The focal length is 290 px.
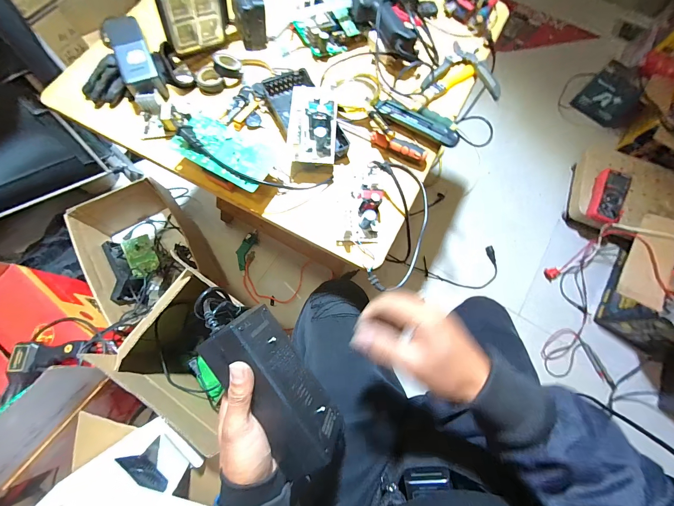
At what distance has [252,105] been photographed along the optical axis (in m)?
0.493

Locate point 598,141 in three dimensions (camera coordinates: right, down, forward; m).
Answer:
(0.956, -0.407, 1.044)

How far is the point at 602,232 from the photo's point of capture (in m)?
0.921

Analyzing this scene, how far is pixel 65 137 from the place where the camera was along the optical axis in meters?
0.701

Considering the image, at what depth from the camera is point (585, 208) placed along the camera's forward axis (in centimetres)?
95.4

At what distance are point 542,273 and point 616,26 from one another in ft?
3.983

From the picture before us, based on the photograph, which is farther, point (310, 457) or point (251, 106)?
point (251, 106)

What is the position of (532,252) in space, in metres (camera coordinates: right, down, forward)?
(0.672, -0.003, 0.983)

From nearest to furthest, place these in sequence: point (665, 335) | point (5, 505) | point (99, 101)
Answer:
point (99, 101)
point (5, 505)
point (665, 335)

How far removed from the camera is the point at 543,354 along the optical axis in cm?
90.4

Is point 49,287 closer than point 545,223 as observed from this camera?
Yes

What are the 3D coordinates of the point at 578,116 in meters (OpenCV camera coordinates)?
(0.954, -0.540, 1.130)

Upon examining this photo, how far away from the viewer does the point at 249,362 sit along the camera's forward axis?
287 mm

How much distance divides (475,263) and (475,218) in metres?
0.164

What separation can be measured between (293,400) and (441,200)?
94.9 cm

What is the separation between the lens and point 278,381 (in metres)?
0.297

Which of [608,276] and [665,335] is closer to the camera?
[665,335]

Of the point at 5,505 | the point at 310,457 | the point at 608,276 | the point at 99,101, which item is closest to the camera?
the point at 310,457

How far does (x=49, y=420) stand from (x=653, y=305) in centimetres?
146.1

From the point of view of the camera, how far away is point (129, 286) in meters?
0.786

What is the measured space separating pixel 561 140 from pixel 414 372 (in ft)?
4.161

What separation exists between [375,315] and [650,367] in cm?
113.1

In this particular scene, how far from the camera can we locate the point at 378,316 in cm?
29.9
